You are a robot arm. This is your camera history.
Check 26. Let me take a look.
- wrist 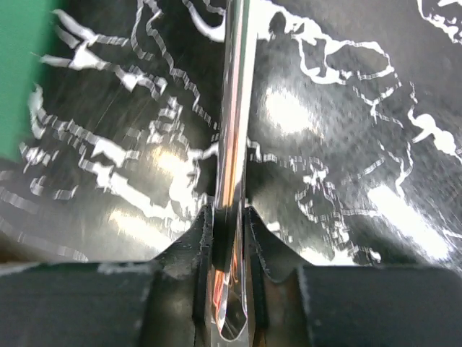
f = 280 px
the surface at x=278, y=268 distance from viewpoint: 73 millimeters.
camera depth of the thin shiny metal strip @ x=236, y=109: 124 millimeters.
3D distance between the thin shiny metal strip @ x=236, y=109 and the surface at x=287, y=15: 43 millimeters.
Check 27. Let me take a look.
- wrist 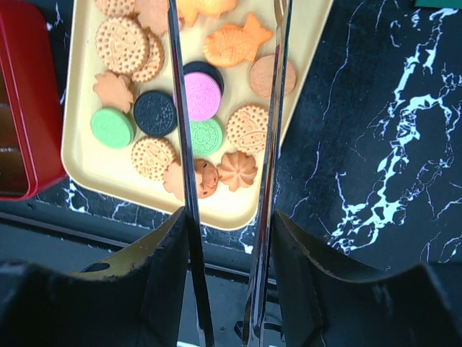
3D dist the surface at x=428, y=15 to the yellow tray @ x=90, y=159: 358 millimeters.
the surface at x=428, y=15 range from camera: 246 millimeters.
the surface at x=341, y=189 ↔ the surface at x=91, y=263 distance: 319 millimeters.
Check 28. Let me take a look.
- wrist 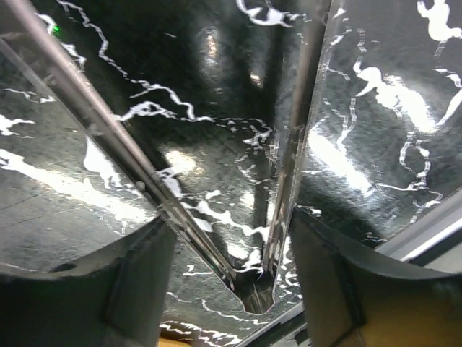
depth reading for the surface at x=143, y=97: 110 millimeters.
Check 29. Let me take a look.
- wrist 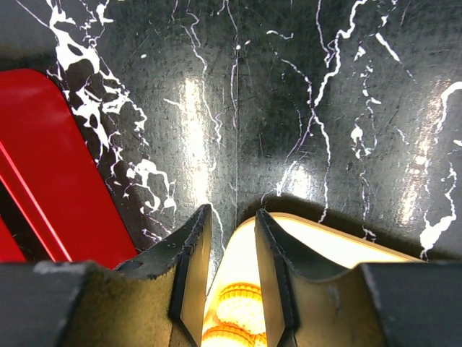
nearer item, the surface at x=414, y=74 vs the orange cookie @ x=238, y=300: The surface at x=414, y=74.
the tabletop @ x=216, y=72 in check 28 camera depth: 110 millimeters.
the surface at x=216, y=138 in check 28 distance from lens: 129 millimeters.
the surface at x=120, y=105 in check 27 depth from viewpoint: 276 millimeters.
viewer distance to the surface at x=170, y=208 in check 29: 205 millimeters.
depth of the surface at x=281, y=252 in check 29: 87 millimeters.
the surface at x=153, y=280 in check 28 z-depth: 112 millimeters.
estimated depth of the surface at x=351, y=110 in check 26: 133 millimeters.
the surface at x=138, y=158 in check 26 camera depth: 141 millimeters.
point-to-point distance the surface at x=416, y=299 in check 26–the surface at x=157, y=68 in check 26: 122 millimeters.
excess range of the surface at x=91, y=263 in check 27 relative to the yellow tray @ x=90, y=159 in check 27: 48 millimeters.
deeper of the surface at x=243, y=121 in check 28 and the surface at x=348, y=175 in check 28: The surface at x=348, y=175 in check 28.
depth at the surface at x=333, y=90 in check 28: 128 millimeters.
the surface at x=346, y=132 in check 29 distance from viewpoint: 158 millimeters.
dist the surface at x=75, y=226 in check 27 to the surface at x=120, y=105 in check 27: 186 millimeters.
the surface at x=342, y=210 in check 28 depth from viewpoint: 185 millimeters.
